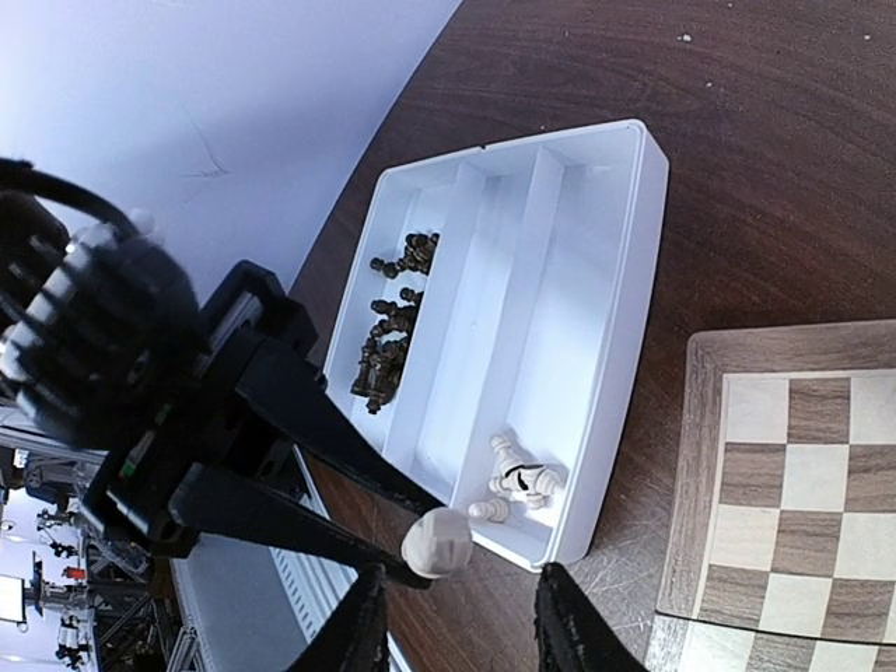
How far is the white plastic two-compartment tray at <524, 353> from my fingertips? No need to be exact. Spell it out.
twenty-four centimetres

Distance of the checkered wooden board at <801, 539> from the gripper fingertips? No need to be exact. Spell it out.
seventeen centimetres

